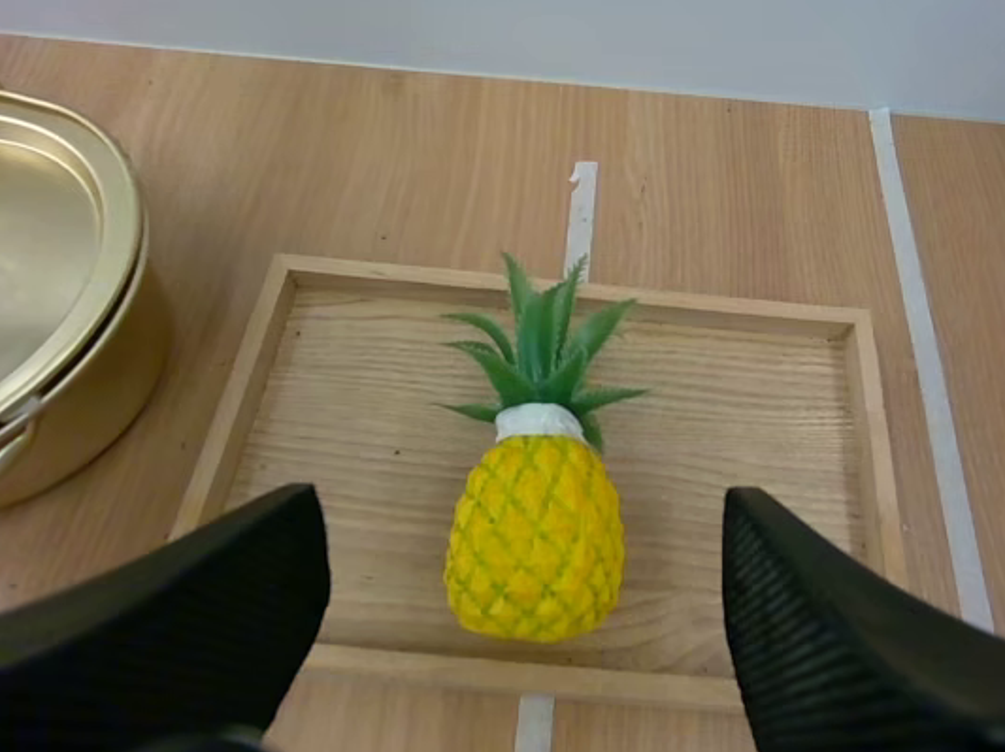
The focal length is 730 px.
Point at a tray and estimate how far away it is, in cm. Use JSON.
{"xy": [766, 389], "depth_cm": 31.1}
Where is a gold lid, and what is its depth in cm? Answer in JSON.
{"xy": [66, 189], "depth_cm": 26.9}
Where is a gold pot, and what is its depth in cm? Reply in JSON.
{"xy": [80, 294], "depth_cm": 24.1}
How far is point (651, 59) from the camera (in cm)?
39.7
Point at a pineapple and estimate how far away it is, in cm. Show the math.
Pixel: (536, 553)
Opposite edges: (541, 641), (546, 291)
Size in pixels = √((546 − 541)² + (641 − 291)²) = 350 px
Actual size ≈ 11.3 cm
Distance = focal length × actual size ÷ size in pixels = 730 × 11.3 ÷ 350 = 23.6 cm
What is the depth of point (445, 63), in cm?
40.8
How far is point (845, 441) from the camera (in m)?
0.301
